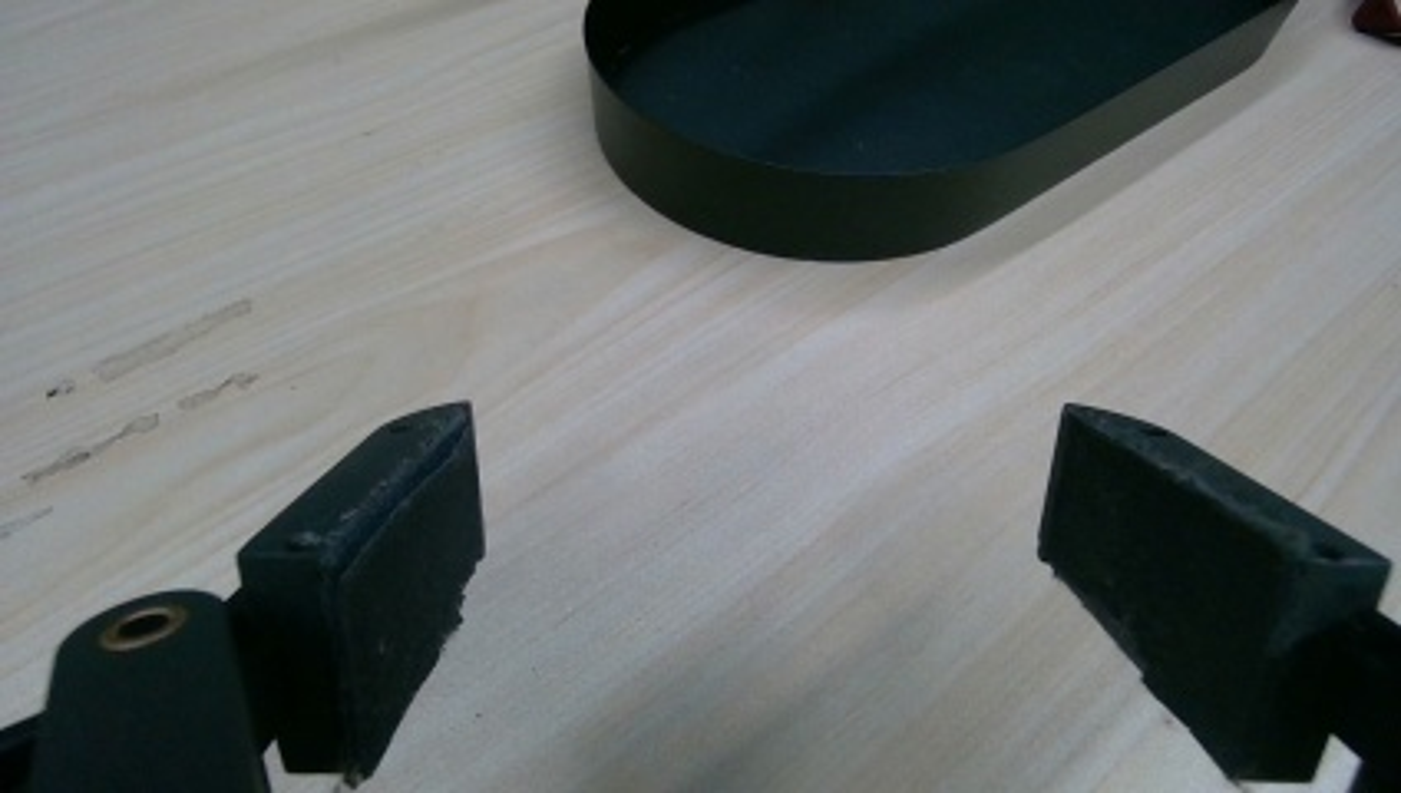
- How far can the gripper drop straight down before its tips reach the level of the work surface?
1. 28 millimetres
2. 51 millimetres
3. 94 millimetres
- 2.
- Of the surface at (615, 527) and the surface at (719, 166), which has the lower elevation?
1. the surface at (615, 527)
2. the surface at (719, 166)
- 1.
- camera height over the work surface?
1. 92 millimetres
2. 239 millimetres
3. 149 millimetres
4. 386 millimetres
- 3.
